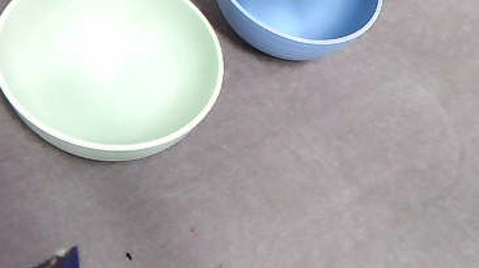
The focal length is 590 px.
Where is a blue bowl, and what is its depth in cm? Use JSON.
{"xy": [265, 8], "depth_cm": 49.0}
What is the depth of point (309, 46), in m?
0.424
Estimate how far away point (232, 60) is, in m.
0.465
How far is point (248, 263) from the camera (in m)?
0.388
